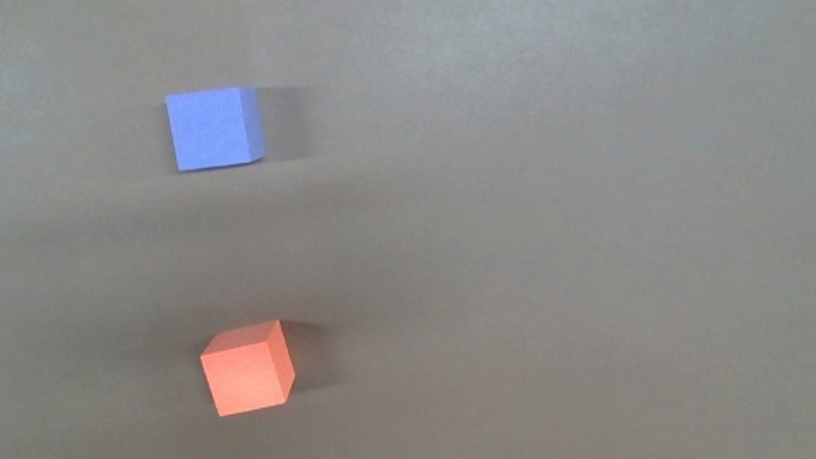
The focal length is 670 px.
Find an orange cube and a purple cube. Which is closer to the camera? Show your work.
Orange cube: at (249, 369), depth ≈ 58.2 cm
Purple cube: at (210, 129), depth ≈ 52.6 cm
Comparison: 52.6 < 58.2
Closer to the camera: purple cube
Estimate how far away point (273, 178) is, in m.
0.596
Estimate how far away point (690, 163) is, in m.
0.585
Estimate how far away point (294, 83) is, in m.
0.575
